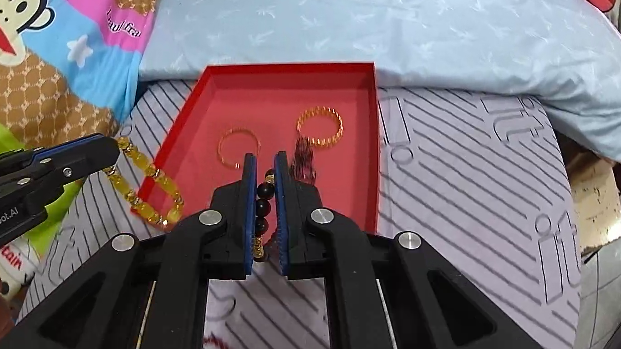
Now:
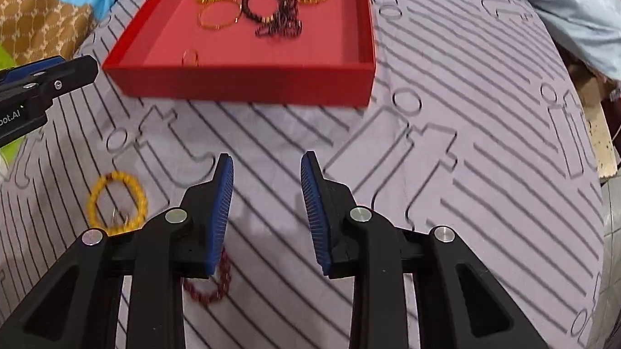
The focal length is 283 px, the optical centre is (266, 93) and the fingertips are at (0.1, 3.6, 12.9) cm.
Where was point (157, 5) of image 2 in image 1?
[178, 137]
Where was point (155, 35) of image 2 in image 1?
[177, 168]
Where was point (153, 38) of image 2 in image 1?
[175, 171]
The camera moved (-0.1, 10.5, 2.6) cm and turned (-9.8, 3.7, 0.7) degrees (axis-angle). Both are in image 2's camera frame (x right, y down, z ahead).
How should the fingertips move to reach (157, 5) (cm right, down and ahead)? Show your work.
Match in image 1: (178, 137)
Lens distortion: too large to triangulate
Depth by eye ~ 31.3 cm
Right of the camera ~ -13.1 cm
Down from the camera ~ -10.7 cm
Offset = (right, down, depth) - fingertips = (-13.1, -10.7, 31.3) - (0.1, 3.6, 12.9) = (-13.2, -14.3, 18.4) cm
Between the fingers? no
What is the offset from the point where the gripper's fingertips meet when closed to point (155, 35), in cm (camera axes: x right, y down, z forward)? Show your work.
Match in image 1: (177, 168)
Lens distortion: too large to triangulate
Depth by eye ~ 31.4 cm
Right of the camera ~ -13.1 cm
Down from the camera ~ -6.9 cm
Offset = (right, down, depth) - fingertips = (-13.1, -6.9, 31.4) - (0.1, 3.6, 12.9) = (-13.2, -10.5, 18.5) cm
Between the fingers? no
